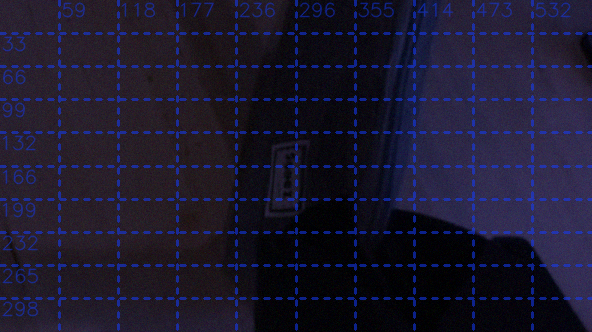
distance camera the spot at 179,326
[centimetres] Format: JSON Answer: {"estimate_cm": 23.7}
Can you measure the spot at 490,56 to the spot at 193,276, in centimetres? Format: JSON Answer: {"estimate_cm": 25.9}
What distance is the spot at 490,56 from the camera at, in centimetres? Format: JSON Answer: {"estimate_cm": 36.2}
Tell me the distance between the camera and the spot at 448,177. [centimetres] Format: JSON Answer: {"estimate_cm": 32.1}
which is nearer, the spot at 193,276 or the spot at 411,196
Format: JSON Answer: {"estimate": "spot at 193,276"}
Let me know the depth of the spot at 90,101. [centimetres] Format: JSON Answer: {"estimate_cm": 25.2}
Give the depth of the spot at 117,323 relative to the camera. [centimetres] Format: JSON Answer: {"estimate_cm": 22.7}
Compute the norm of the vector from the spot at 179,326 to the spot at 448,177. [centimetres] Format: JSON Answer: {"estimate_cm": 19.0}
